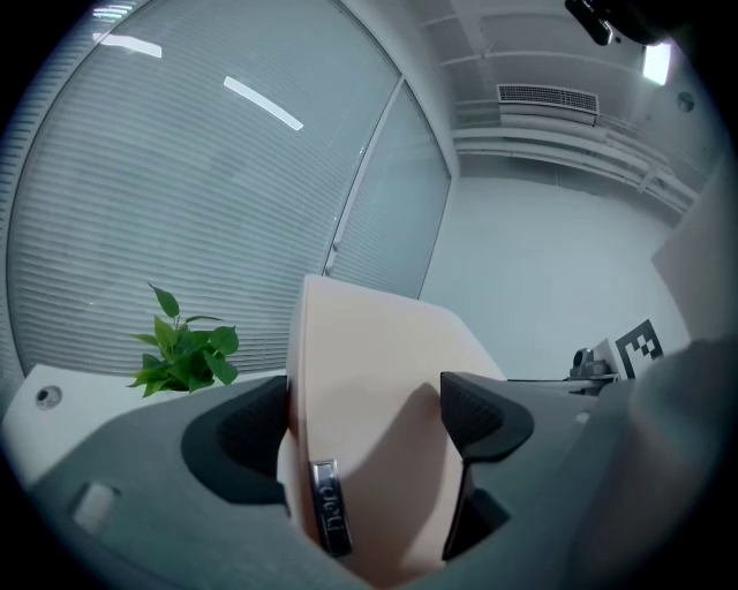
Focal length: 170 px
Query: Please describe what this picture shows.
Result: A gripper with dark fingers holds a pale, beige object with a small metallic label in a room with a green plant, large windows with blinds, and a white wall.
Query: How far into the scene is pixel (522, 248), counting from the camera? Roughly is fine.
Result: 49 inches
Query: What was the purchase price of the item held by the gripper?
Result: The photo cannot tell.
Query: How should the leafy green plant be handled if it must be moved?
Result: Gently, without pulling its leaves.
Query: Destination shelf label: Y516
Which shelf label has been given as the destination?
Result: Y516
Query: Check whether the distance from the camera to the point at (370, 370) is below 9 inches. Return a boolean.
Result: true
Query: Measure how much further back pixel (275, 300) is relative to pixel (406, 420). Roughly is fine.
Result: 20 inches
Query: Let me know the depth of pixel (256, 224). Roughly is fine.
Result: 18 inches
